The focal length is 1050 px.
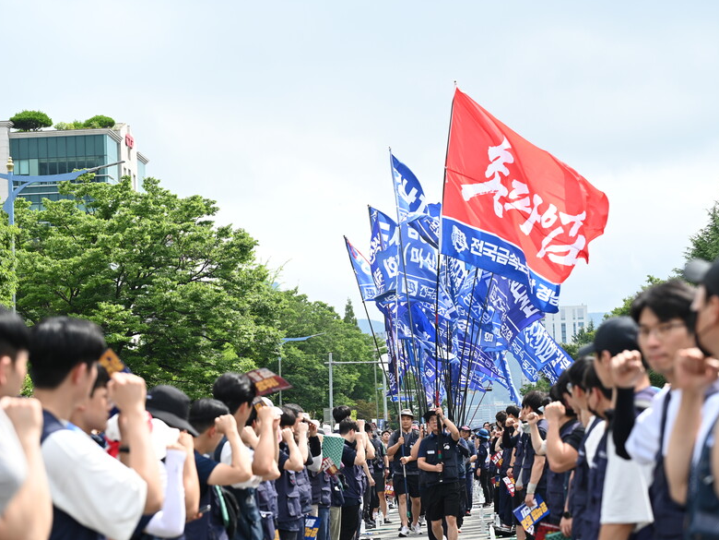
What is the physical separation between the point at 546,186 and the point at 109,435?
11.6 metres

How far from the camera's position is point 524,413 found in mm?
12350

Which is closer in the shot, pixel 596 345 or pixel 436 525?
pixel 596 345

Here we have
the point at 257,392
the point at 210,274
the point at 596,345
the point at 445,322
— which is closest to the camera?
the point at 596,345

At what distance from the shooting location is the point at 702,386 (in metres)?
3.44

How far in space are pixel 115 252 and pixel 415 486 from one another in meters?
17.1

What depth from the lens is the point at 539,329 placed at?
2469cm

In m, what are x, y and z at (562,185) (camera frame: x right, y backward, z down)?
(3.10, -16.01, -1.30)

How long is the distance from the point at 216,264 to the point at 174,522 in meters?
33.3

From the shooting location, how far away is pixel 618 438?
4662 mm

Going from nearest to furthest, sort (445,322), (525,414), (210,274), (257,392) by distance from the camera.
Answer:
(257,392)
(525,414)
(445,322)
(210,274)

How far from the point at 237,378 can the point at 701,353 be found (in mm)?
4679

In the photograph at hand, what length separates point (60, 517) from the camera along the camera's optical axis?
3.94 metres

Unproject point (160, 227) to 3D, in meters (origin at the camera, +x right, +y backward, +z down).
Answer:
(-6.80, -36.33, -1.45)

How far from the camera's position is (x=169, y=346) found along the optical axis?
35447mm

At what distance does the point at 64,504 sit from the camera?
12.8 ft

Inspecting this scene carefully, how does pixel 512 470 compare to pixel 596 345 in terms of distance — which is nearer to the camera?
pixel 596 345

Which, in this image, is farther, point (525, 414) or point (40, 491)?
point (525, 414)

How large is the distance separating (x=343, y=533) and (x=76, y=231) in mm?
22751

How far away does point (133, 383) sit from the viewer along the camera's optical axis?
4273 millimetres

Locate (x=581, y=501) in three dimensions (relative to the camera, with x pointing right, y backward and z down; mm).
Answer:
(1279, -6038, 1335)

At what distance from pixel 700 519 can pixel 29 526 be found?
1.97 meters

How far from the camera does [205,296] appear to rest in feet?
116
